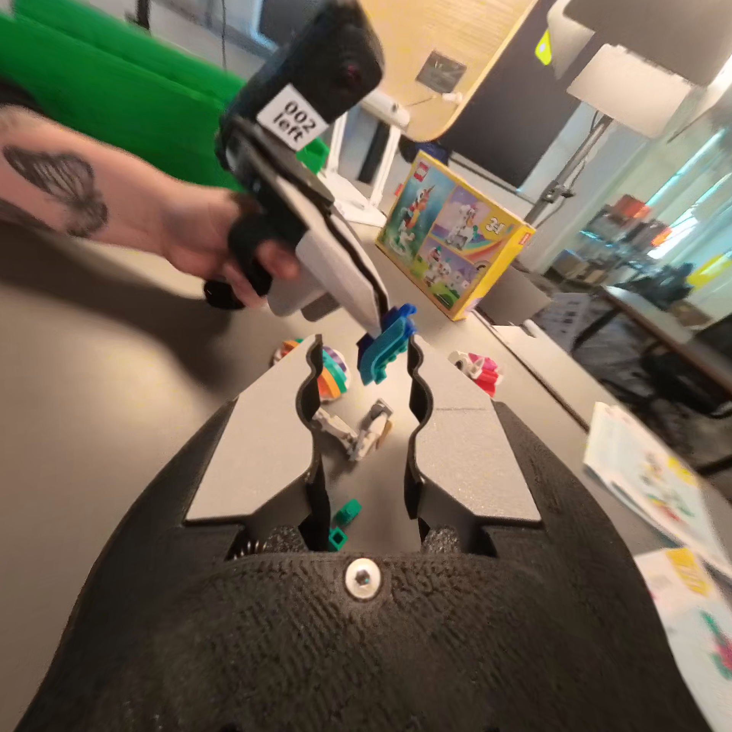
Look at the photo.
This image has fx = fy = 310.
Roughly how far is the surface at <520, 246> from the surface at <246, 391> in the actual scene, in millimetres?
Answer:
405 millimetres
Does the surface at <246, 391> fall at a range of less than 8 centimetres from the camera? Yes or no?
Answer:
no
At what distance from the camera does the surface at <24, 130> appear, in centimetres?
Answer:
19.8 centimetres
